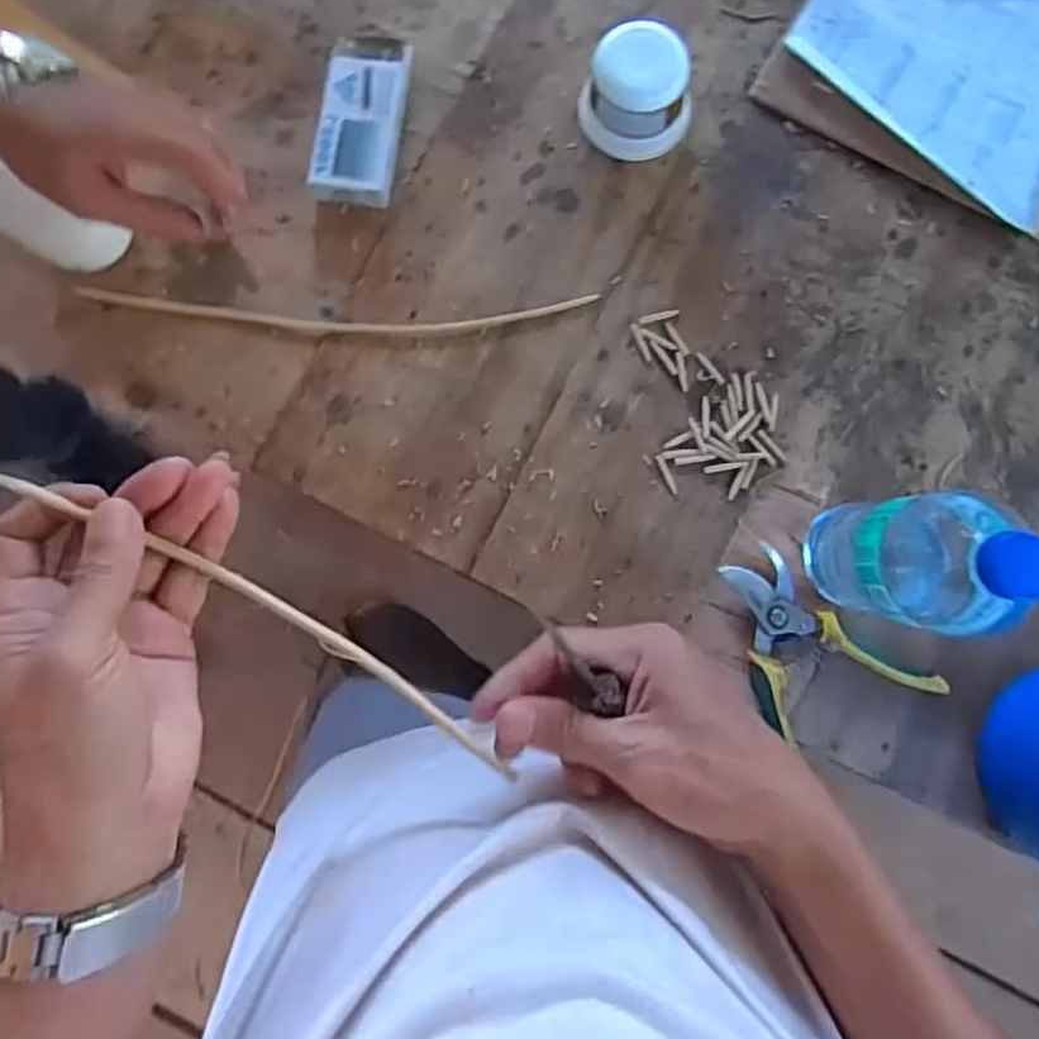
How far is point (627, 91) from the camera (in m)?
0.61
